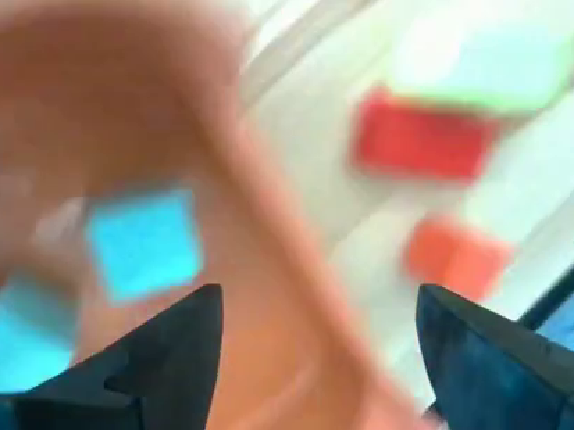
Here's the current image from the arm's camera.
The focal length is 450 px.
Would a person facing the camera need to reach to their right to get the red block @ (423,135)?
=> No
Starting from the middle of the photo, should the arm slide right or left to touch the light green block @ (489,72)?
=> Right
Of two statements, 'the small orange block @ (457,257) is left of the centre' and 'the small orange block @ (457,257) is right of the centre', which is true, the second or the first?
=> The second
